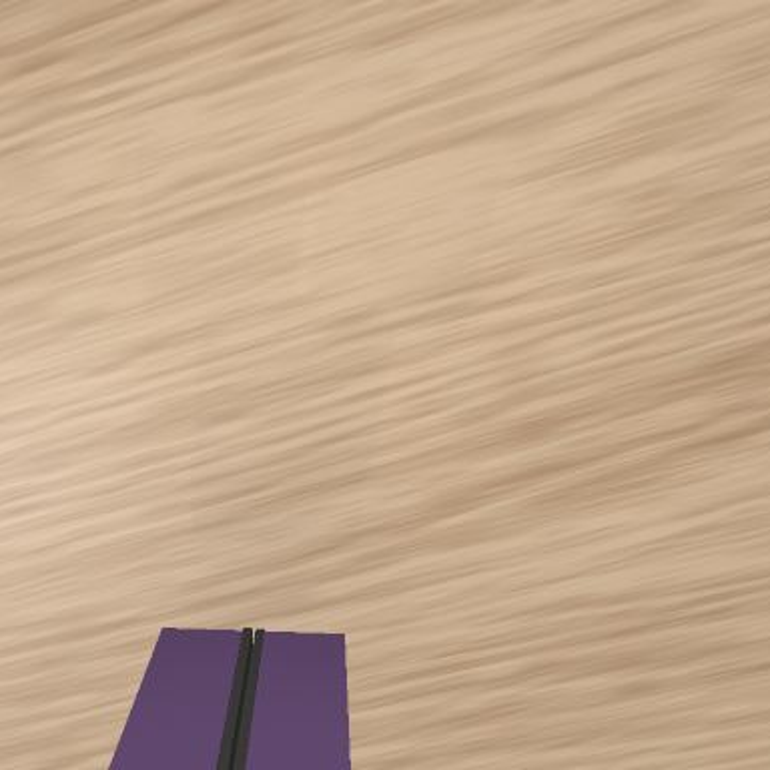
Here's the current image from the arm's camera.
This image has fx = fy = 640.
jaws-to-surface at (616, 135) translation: right by 0.059 m, up by 0.088 m and forward by 0.015 m
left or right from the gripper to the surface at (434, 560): right
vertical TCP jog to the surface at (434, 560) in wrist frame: up by 0.010 m
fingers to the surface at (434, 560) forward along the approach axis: 0.017 m
